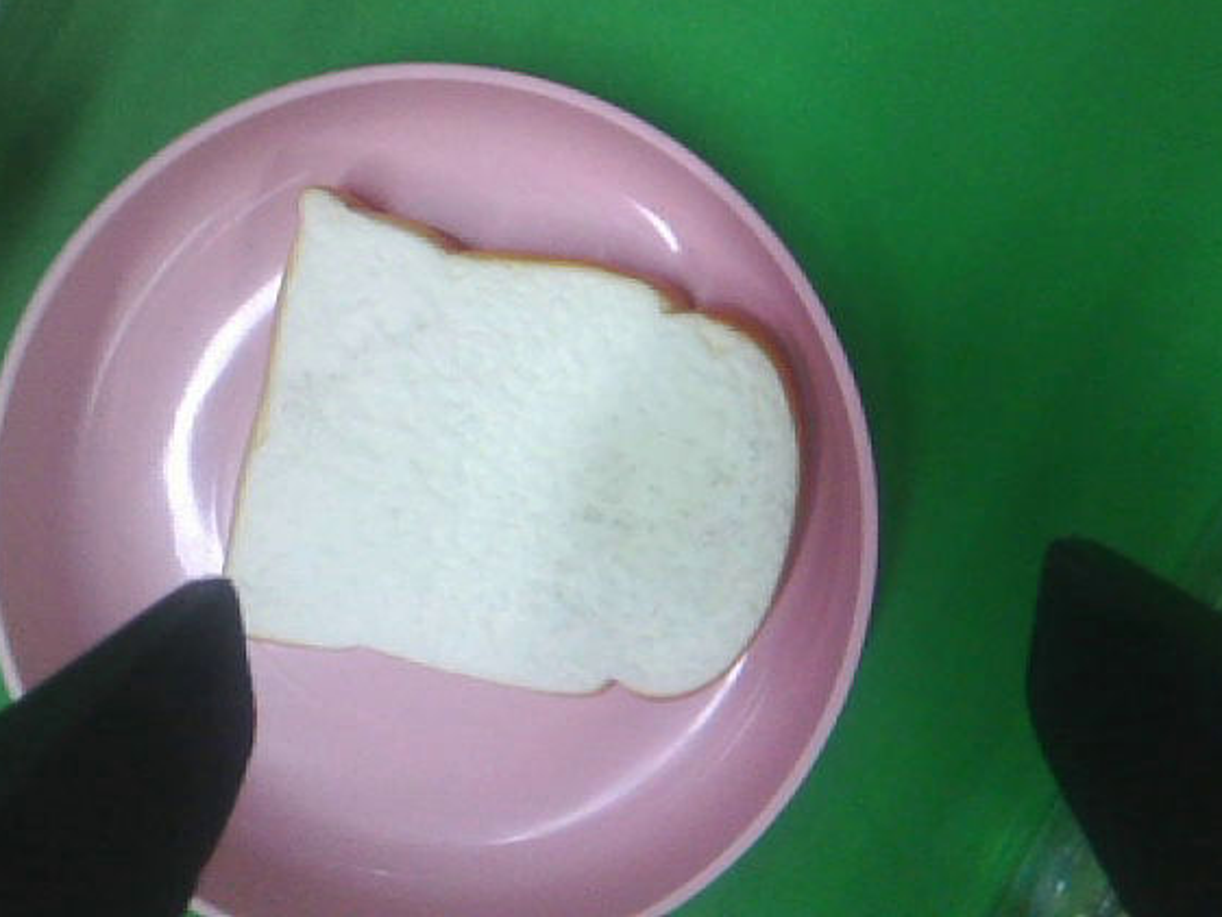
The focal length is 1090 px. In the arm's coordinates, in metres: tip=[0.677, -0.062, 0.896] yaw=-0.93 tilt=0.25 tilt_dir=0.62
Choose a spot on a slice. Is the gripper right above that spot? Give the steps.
Slice: pixel (521, 471)
Going straight down, the gripper lands at: (601, 428)
Error right in the image ≈ -0.018 m
Error up in the image ≈ -0.010 m
Image right, in the arm's axes = (cos(yaw), sin(yaw)) = (cos(-0.93), sin(-0.93)) = (0.598, -0.802)
Image up, in the arm's axes = (-sin(yaw), cos(yaw)) = (0.802, 0.598)
Move = error right * image right + error up * image up = -0.018 * (0.598, -0.802) + (-0.010) * (0.802, 0.598) = (-0.019, 0.008) m
New position = tip + move = (0.677, -0.062) + (-0.019, 0.008) = (0.658, -0.054) m
Distance to move = sqrt((-0.019)^2 + 0.008^2) = 0.021 m
Lined up (within 0.02 m)? 0.021 >= 0.02, so no
